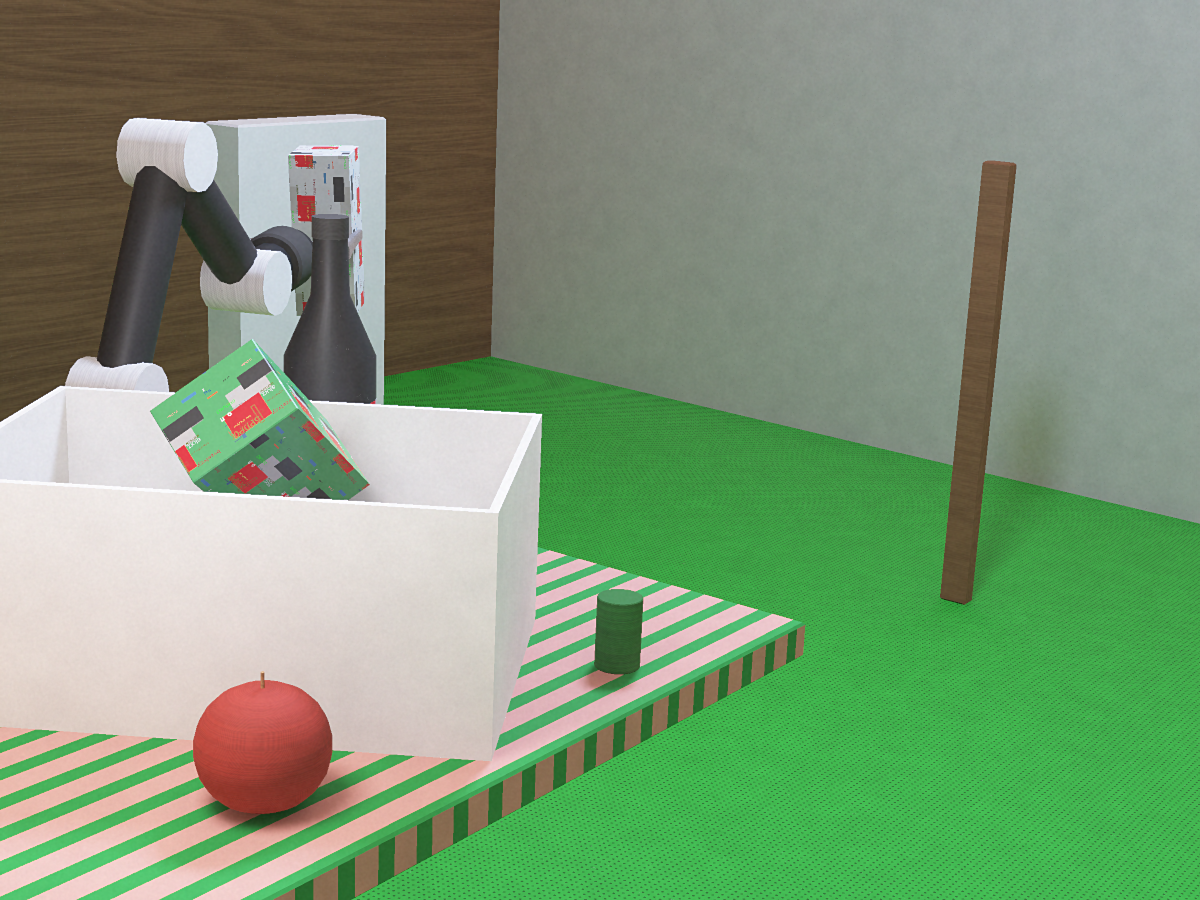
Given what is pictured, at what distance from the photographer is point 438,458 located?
53.40 inches

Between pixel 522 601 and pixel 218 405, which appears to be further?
pixel 522 601

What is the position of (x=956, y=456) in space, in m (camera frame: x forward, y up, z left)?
(3.373, -0.013, -0.688)

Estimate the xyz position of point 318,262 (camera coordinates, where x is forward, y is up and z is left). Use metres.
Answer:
(1.411, 0.151, 0.227)

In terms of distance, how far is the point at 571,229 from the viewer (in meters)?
5.144

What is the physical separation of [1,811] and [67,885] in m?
0.105

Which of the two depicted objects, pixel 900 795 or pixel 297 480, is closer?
pixel 297 480

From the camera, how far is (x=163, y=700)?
3.766 ft

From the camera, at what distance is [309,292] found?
2057 mm

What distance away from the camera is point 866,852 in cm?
243.2

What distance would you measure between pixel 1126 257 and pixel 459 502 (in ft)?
9.907

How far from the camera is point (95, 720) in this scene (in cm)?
115.5

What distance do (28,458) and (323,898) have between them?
0.471m

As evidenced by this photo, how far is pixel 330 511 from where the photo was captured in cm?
110.5

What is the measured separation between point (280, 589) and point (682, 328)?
3861mm

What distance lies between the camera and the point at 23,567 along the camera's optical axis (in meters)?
1.131

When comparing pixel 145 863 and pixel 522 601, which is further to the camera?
pixel 522 601

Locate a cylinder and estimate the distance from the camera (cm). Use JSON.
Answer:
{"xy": [618, 631], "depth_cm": 128.3}
